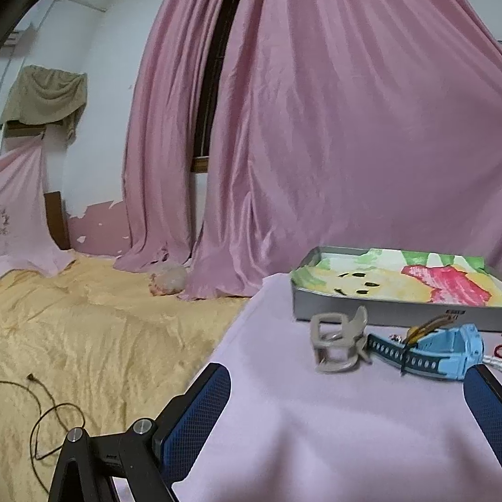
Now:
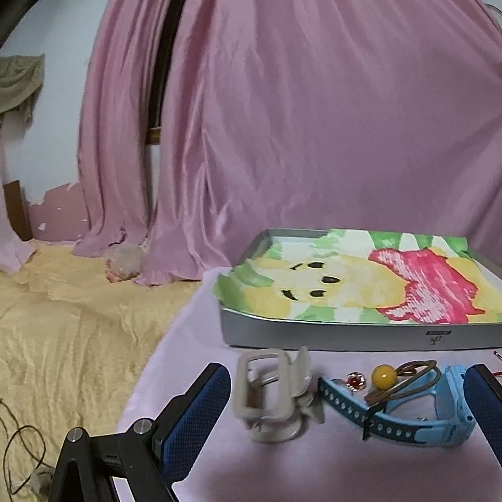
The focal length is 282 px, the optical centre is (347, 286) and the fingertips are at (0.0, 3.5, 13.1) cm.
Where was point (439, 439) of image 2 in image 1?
[456, 371]
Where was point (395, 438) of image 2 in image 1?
[424, 369]
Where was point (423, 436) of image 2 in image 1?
[444, 366]
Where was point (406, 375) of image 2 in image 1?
[432, 332]
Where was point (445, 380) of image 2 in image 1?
[459, 333]
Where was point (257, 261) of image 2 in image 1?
[312, 269]
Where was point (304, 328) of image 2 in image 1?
[357, 303]
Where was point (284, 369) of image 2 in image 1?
[346, 323]
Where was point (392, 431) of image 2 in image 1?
[422, 363]
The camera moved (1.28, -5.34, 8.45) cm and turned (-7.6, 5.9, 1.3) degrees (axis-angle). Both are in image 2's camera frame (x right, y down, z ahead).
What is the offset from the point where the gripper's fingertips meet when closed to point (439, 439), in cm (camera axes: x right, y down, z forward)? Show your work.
In image 1: (456, 371)
Lens distortion: too large to triangulate
Depth ≈ 14.6 cm
Right of the camera ≈ 5.6 cm
Down from the camera ≈ 9.3 cm
From the fingertips = (right, down, depth) - fingertips = (5.6, 9.3, 14.6) - (0.0, 3.5, 13.1) = (5.6, 5.8, 1.5) cm
If I closed now, would that point be between the fingertips? no
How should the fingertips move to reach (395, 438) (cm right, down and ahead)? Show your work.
In image 1: (424, 369)
Lens distortion: too large to triangulate
Depth ≈ 15.2 cm
Right of the camera ≈ 2.9 cm
Down from the camera ≈ 9.2 cm
From the fingertips = (right, down, depth) - fingertips = (2.9, 9.2, 15.2) - (0.0, 3.5, 13.1) = (2.9, 5.7, 2.1) cm
If I closed now, would that point be between the fingertips? no
